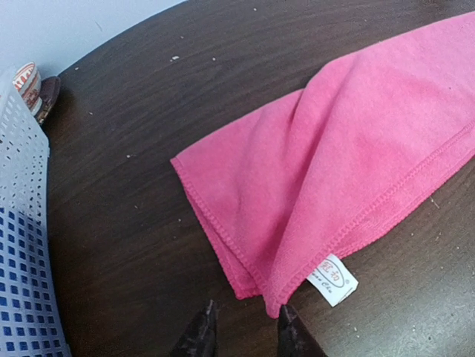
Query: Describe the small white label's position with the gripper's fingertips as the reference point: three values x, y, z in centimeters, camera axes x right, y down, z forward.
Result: (5.5, 0.6, 5.4)
